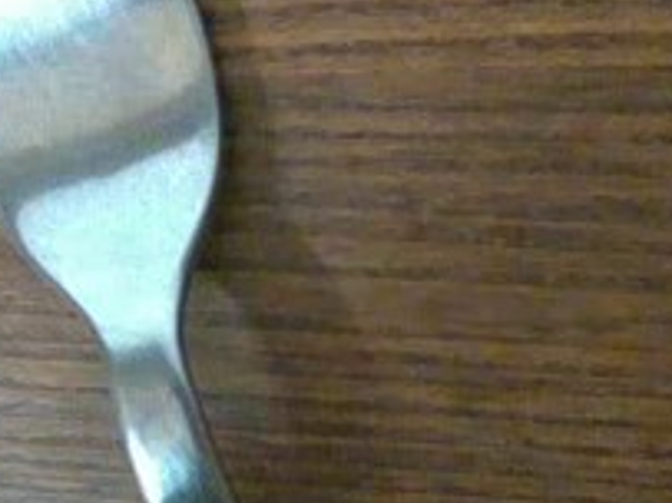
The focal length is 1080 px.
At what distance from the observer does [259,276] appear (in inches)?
3.97

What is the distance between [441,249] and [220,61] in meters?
0.027

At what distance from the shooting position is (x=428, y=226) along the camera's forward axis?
0.317ft

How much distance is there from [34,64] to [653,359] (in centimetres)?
6.2

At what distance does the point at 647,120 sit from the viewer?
91 millimetres

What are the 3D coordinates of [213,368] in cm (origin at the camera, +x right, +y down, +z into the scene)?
(-1.2, 1.1, 10.3)

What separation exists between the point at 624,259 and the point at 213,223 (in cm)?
3.8

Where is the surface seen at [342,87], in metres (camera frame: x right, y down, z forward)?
(0.001, -0.014, 0.098)

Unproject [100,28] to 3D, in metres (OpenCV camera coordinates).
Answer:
(-0.021, -0.020, 0.099)

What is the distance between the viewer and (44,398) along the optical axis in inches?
4.24

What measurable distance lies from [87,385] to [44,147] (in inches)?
0.92

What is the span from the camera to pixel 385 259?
9.8 centimetres

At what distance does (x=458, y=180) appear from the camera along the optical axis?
9.6 cm

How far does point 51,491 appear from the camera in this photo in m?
0.108

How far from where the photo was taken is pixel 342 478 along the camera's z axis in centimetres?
10.0

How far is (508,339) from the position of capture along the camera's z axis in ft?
0.313

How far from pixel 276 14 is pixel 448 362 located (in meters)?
0.035
